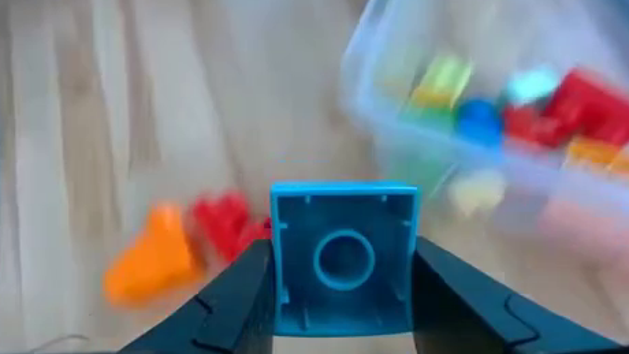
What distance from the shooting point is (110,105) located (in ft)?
1.31

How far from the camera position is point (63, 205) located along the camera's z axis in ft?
1.19

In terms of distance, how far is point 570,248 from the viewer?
0.31m

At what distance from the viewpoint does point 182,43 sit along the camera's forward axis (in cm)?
41.8

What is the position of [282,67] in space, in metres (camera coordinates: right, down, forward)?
(-0.029, -0.096, 0.396)

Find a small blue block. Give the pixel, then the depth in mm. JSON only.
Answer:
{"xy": [345, 259], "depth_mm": 100}

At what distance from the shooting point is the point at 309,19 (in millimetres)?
414

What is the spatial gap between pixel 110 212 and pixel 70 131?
0.305 ft

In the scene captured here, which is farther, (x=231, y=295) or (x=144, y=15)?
(x=144, y=15)

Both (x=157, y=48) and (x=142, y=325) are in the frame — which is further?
(x=157, y=48)

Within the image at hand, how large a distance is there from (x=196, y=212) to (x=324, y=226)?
235 millimetres

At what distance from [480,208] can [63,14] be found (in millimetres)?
437

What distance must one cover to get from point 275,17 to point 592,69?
0.27 metres

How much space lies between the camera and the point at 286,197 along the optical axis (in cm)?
9.6

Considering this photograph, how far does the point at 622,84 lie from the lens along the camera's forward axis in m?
0.36

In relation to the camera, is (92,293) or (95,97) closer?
(92,293)

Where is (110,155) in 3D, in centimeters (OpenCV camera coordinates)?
(-17.5, -1.9, 37.8)

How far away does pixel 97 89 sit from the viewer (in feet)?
1.33
